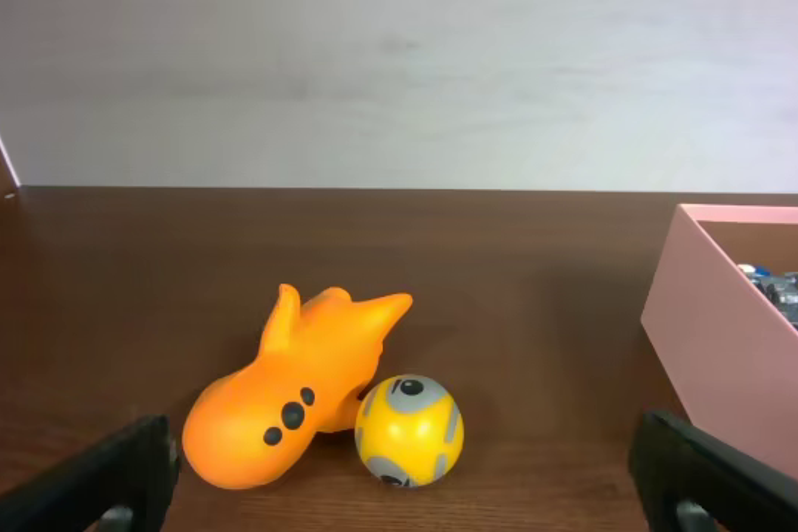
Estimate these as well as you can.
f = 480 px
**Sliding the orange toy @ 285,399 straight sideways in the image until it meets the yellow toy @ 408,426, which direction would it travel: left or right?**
right

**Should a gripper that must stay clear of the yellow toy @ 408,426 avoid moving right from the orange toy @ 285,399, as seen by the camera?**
yes

